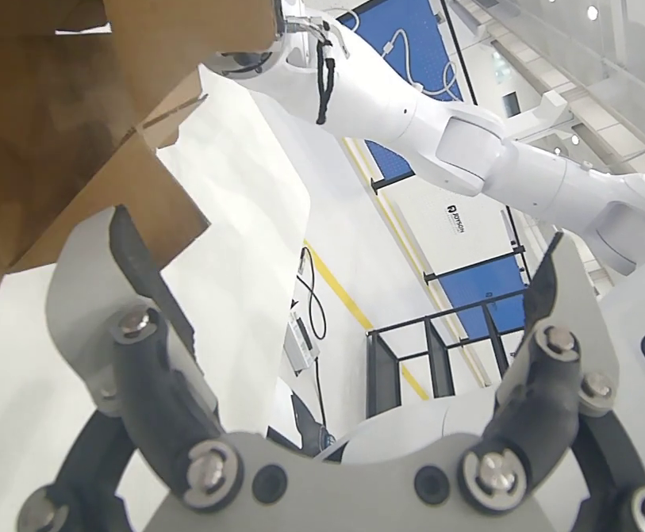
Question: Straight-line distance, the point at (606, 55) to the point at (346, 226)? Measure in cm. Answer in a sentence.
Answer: The distance from the point at (606, 55) to the point at (346, 226) is 482 cm.

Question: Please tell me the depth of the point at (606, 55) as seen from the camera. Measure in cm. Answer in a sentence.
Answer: Relative to the camera, the point at (606, 55) sits at a depth of 443 cm.

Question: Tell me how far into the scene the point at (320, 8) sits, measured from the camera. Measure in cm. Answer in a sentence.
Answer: The point at (320, 8) appears at a camera distance of 247 cm.

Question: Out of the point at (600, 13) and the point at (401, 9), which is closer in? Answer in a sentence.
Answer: Depth-wise, of the point at (600, 13) and the point at (401, 9), the nearer is the point at (401, 9).

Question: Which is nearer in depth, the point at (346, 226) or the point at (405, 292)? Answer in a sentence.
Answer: The nearer to the camera, of the point at (346, 226) and the point at (405, 292), is the point at (346, 226).

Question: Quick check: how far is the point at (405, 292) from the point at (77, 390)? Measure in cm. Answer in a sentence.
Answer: The straight-line distance between the point at (405, 292) and the point at (77, 390) is 326 cm.

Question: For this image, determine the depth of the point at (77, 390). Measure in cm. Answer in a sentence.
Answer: Looking through the camera, the point at (77, 390) is about 28 cm away.

